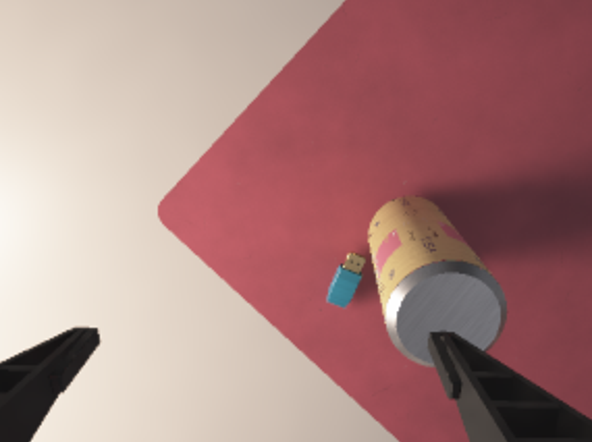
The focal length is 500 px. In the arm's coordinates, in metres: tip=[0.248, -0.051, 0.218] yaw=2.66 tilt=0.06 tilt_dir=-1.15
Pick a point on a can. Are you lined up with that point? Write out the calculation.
Can: at (431, 281)
Where the gripper would land: (311, 166)
Gap right in the image ≈ 0.056 m
Gap up in the image ≈ -0.026 m
Image right, in the arm's axes = (cos(yaw), sin(yaw)) = (cos(2.66), sin(2.66)) = (-0.886, 0.463)
Image up, in the arm's axes = (-sin(yaw), cos(yaw)) = (-0.463, -0.886)
Move = gap right × image right + gap up × image up = 0.056 × (-0.886, 0.463) + (-0.026) × (-0.463, -0.886) = (-0.038, 0.049) m
New position = tip + move = (0.248, -0.051) + (-0.038, 0.049) = (0.210, -0.002) m
Length of the move = √((-0.038)² + 0.049²) = 0.062 m
Lined up (within 0.02 m)? 0.062 ≥ 0.02, so no
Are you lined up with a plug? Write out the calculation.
Plug: at (345, 281)
Where the gripper would land: (311, 166)
Gap right in the image ≈ 0.025 m
Gap up in the image ≈ -0.077 m
Image right, in the arm's axes = (cos(yaw), sin(yaw)) = (cos(2.66), sin(2.66)) = (-0.886, 0.463)
Image up, in the arm's axes = (-sin(yaw), cos(yaw)) = (-0.463, -0.886)
Move = gap right × image right + gap up × image up = 0.025 × (-0.886, 0.463) + (-0.077) × (-0.463, -0.886) = (0.014, 0.080) m
New position = tip + move = (0.248, -0.051) + (0.014, 0.080) = (0.262, 0.029) m
Length of the move = √(0.014² + 0.080²) = 0.081 m
Lined up (within 0.02 m)? 0.081 ≥ 0.02, so no
